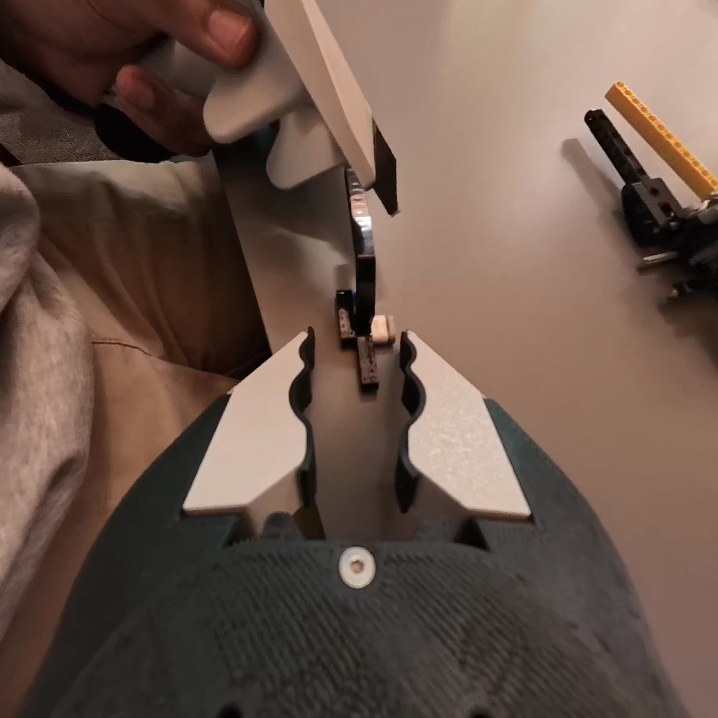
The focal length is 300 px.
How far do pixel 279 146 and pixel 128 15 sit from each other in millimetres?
67

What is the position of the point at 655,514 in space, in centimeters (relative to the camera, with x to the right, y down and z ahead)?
(14.5, 7.6, 14.7)

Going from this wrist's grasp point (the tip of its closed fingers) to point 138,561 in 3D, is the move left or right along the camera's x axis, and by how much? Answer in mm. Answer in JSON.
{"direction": "left", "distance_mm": 39}

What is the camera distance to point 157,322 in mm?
208

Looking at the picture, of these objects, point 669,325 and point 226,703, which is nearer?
point 226,703

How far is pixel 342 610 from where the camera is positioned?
0.148 feet

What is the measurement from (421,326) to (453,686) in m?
0.142

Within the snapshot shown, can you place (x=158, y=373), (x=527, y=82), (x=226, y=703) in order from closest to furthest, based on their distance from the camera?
(x=226, y=703)
(x=158, y=373)
(x=527, y=82)

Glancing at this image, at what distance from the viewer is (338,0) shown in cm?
24.0

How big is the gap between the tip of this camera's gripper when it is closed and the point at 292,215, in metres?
0.085

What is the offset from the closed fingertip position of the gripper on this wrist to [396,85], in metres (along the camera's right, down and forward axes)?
(0.027, -0.184, 0.066)

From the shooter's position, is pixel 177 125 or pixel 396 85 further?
pixel 396 85

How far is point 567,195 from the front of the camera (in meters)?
0.203

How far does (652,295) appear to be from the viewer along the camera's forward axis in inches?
7.31

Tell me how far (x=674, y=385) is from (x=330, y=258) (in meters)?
0.206

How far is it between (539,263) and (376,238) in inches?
3.98

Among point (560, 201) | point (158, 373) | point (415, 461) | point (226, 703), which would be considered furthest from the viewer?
point (560, 201)

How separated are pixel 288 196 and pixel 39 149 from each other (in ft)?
4.686

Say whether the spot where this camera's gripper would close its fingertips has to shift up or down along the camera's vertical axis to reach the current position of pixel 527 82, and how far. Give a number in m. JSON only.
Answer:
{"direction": "up", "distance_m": 0.200}

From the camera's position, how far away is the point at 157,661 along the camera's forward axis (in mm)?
40

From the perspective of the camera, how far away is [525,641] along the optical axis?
0.042 m

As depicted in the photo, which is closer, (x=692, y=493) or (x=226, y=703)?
(x=226, y=703)

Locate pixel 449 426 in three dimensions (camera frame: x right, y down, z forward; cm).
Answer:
(2.5, 1.8, 8.2)

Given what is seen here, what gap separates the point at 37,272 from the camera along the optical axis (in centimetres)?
13.7

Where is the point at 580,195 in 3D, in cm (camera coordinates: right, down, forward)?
(15.1, -11.1, 20.5)

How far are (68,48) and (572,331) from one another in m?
0.285

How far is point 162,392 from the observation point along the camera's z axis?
0.172 meters
